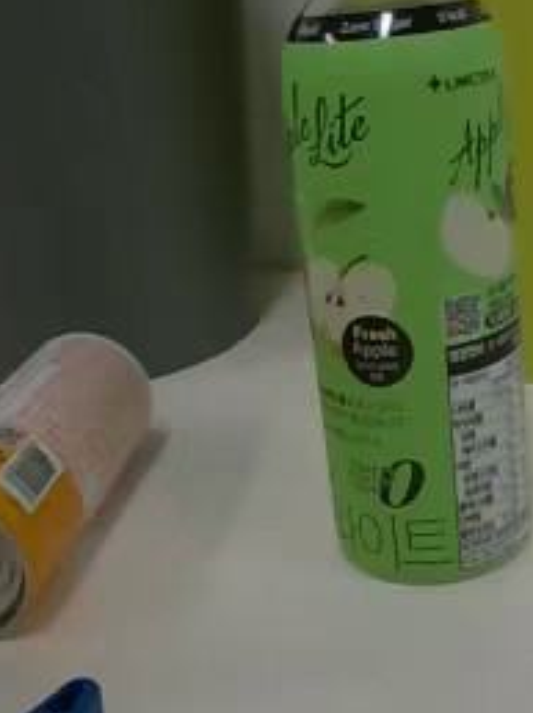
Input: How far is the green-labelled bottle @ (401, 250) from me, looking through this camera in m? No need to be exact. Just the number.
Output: 0.29
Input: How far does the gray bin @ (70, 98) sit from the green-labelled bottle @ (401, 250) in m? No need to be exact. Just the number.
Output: 0.22
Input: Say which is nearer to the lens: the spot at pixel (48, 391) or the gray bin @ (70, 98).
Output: spot at pixel (48, 391)
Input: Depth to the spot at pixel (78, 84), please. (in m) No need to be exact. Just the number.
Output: 0.46
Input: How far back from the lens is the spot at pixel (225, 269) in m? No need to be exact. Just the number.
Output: 0.53
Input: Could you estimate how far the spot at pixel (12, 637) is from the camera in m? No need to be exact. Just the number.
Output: 0.34
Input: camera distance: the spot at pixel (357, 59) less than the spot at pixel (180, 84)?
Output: Yes.
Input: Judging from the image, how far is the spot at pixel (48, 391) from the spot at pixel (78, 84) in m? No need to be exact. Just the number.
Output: 0.15
